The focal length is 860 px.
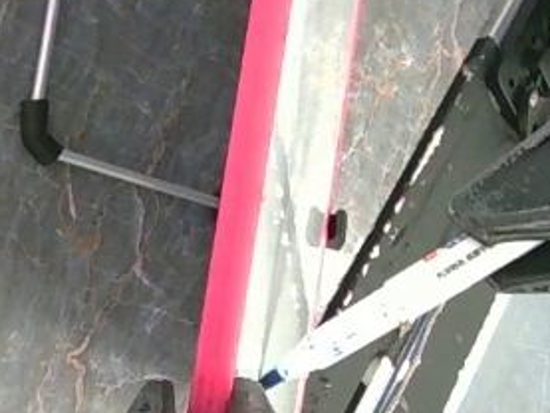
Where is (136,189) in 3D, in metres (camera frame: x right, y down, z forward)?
(-0.060, -0.007, 0.364)

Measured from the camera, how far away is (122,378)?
356 millimetres

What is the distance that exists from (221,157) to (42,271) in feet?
0.346

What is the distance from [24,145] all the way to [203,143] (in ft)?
0.295

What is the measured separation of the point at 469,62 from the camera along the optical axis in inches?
21.43

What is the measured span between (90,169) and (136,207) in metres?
0.027

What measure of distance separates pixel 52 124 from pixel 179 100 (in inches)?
2.58

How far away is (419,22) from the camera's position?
0.507 meters

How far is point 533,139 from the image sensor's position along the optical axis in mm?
186

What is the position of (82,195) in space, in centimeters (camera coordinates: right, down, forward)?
(-7.9, -0.4, 34.6)

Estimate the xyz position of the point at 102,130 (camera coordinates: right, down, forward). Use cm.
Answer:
(-7.2, -3.1, 35.3)

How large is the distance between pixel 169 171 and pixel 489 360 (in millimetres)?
283

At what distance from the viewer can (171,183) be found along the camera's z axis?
0.378 meters

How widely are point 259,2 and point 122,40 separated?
0.232 metres

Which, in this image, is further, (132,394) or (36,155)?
(132,394)

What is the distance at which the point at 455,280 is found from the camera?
0.587 feet

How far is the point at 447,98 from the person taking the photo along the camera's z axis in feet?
1.751

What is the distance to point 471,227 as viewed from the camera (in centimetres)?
17.9

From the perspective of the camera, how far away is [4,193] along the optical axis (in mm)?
321
